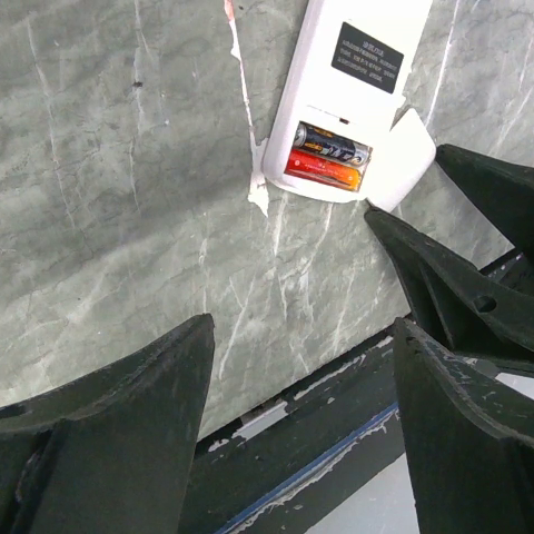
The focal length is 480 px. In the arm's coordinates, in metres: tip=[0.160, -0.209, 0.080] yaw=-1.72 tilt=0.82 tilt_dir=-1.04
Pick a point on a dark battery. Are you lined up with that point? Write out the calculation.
Dark battery: at (317, 141)
Where the gripper would land if lowered vertically: (198, 258)
Offset right in the picture ≈ 0.050 m
Offset up in the picture ≈ 0.045 m
Picture right, in the arm's axes = (cos(yaw), sin(yaw)) = (cos(-1.72), sin(-1.72)) = (-0.149, -0.989)
Picture up, in the arm's axes = (-sin(yaw), cos(yaw)) = (0.989, -0.149)
Move = offset right × picture right + offset up × picture up = 0.050 × (-0.149, -0.989) + 0.045 × (0.989, -0.149) = (0.037, -0.056) m
Target = tip + move = (0.160, -0.209) + (0.037, -0.056) = (0.197, -0.265) m
Distance to move = √(0.037² + (-0.056)²) = 0.067 m
Lined up (within 0.02 m)? 0.067 ≥ 0.02, so no
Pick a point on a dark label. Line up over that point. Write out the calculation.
Dark label: at (366, 60)
Where the gripper would land if lowered vertically: (198, 258)
Offset right in the picture ≈ 0.069 m
Offset up in the picture ≈ 0.076 m
Picture right, in the arm's axes = (cos(yaw), sin(yaw)) = (cos(-1.72), sin(-1.72)) = (-0.149, -0.989)
Picture up, in the arm's axes = (-sin(yaw), cos(yaw)) = (0.989, -0.149)
Move = offset right × picture right + offset up × picture up = 0.069 × (-0.149, -0.989) + 0.076 × (0.989, -0.149) = (0.065, -0.080) m
Target = tip + move = (0.160, -0.209) + (0.065, -0.080) = (0.225, -0.289) m
Distance to move = √(0.065² + (-0.080)²) = 0.103 m
Lined up before the move (within 0.02 m)? 0.103 ≥ 0.02, so no
